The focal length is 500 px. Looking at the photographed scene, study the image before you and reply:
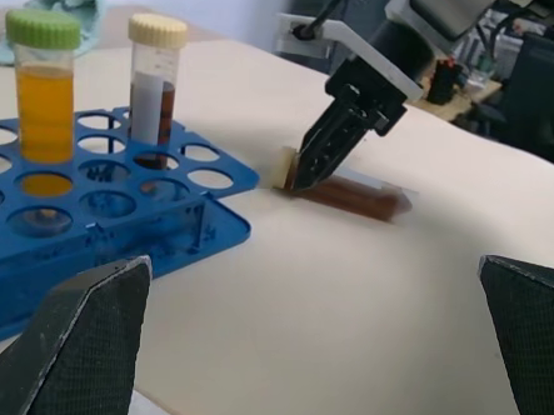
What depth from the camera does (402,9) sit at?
0.349m

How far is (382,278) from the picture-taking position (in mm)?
313

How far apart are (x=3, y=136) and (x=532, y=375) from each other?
35.2 cm

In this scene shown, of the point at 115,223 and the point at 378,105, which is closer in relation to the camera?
the point at 115,223

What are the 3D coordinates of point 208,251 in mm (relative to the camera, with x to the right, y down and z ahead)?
(-41, 27, 293)

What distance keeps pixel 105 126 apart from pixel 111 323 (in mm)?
320

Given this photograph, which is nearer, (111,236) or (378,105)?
(111,236)

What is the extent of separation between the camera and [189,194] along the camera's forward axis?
278mm

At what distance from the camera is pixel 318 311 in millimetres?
270

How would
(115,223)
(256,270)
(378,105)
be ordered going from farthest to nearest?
(378,105)
(256,270)
(115,223)

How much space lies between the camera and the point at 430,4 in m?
0.340

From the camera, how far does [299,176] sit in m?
0.377

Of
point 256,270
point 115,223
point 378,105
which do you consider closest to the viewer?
point 115,223

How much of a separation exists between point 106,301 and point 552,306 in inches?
2.75

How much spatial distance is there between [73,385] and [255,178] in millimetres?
248

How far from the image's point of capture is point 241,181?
30.3 cm

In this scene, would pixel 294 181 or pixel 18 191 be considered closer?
pixel 18 191

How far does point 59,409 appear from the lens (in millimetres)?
61

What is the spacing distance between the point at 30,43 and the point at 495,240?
35.2cm

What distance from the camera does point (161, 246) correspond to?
0.277 m

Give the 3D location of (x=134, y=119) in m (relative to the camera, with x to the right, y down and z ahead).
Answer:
(-0.090, -0.055, 0.313)

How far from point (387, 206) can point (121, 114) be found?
0.209 metres

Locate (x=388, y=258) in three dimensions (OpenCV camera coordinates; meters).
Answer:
(0.076, 0.035, 0.336)
